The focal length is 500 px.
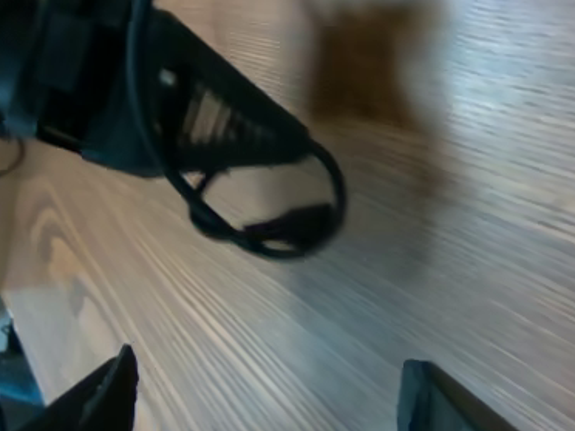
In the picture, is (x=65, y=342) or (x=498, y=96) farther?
(x=65, y=342)

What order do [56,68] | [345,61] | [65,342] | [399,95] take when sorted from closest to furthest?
[56,68]
[399,95]
[345,61]
[65,342]

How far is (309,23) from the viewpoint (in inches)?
10.81

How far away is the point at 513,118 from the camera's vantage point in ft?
0.620

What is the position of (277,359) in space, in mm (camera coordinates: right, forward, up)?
(-6, 283, -80)

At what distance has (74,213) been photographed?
54.2 cm

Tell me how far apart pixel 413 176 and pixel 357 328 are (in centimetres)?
7.6

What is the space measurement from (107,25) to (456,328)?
176mm

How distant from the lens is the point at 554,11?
0.587ft

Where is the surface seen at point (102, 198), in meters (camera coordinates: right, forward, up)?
(-0.181, 0.486, 0.017)

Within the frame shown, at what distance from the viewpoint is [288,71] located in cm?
28.6

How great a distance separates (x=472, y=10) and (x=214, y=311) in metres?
0.231

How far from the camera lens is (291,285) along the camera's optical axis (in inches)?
10.87

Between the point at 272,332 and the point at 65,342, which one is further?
the point at 65,342

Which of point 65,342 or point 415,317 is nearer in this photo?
point 415,317

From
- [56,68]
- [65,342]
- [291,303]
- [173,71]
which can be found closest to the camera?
[56,68]

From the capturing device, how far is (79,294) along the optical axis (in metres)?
0.522

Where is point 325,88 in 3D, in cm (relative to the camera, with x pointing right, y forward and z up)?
(2.0, 26.3, 6.7)

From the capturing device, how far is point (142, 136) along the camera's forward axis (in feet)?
0.621

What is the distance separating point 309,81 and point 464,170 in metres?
0.107

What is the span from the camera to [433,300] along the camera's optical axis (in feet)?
0.693

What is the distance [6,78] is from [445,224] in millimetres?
186

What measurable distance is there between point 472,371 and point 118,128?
0.166 meters
